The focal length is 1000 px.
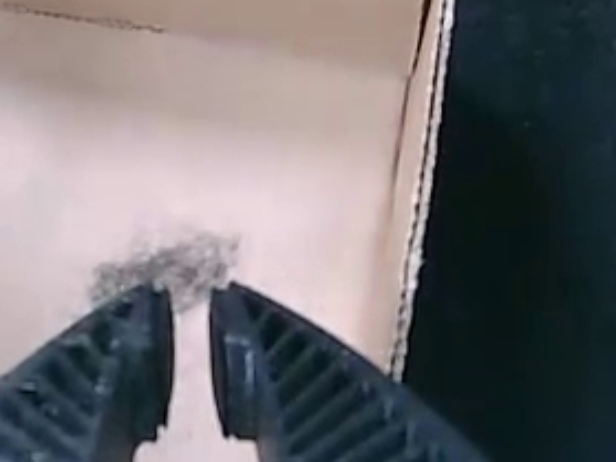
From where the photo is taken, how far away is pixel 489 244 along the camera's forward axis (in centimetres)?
17.9

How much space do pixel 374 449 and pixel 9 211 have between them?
105mm

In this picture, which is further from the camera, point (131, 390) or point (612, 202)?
point (612, 202)

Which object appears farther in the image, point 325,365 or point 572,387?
point 572,387

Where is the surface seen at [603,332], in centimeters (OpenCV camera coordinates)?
(5.0, 1.7, 17.5)

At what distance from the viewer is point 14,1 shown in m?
0.187

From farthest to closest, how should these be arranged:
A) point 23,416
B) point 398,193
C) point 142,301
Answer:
point 398,193, point 142,301, point 23,416

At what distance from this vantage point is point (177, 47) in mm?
186

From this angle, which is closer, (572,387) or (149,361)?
(149,361)

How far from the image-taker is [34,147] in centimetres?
18.5

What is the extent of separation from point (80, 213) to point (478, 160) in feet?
0.239

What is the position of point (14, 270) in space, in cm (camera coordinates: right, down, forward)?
(-5.4, 0.7, 18.1)

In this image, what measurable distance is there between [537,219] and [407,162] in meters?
0.033

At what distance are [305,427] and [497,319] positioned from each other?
0.254ft

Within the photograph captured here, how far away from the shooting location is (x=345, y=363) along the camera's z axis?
0.116 metres

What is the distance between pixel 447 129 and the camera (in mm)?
183

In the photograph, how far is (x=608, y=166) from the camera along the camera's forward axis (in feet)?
0.589

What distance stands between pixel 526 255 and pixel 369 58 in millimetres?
44

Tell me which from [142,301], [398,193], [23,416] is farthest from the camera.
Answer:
[398,193]

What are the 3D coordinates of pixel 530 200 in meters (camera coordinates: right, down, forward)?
(0.039, -0.006, 0.179)

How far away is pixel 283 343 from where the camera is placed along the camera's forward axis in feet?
0.395

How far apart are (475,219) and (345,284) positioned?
0.026 meters

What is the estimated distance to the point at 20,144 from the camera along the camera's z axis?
0.185 m
